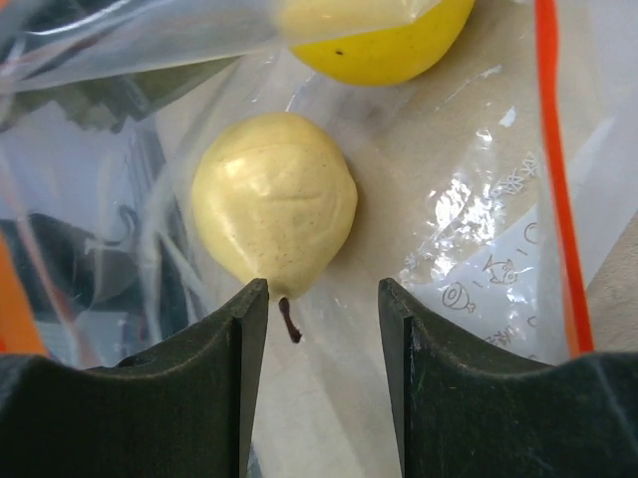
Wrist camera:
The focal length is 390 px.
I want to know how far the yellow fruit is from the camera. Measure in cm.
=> Depth: 13.2 cm.
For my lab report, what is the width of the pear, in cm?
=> I'd put it at 7.0 cm.
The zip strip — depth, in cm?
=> It's about 12.5 cm away.
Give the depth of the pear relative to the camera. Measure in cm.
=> It's roughly 15.7 cm from the lens.
